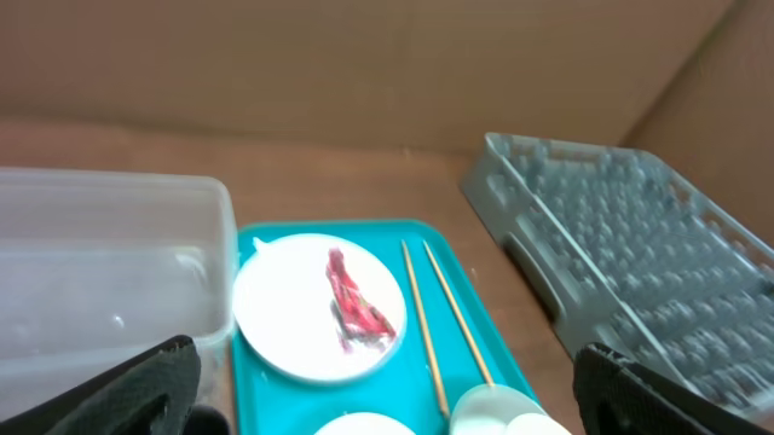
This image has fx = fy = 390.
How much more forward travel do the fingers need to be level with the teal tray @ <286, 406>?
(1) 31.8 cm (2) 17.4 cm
(2) 17.4 cm
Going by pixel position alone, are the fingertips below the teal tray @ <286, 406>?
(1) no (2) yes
(1) no
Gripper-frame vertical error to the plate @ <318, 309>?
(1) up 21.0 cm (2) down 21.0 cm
(2) down 21.0 cm
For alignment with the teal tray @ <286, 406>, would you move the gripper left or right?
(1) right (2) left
(2) left
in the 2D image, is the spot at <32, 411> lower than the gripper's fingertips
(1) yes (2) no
(1) yes
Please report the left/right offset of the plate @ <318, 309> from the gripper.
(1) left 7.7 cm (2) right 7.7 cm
(1) left 7.7 cm
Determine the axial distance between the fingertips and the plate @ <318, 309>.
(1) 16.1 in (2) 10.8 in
(2) 10.8 in
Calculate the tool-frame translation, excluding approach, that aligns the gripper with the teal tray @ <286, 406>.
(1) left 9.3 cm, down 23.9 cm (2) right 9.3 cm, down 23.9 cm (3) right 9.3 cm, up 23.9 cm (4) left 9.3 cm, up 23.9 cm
(1) left 9.3 cm, down 23.9 cm
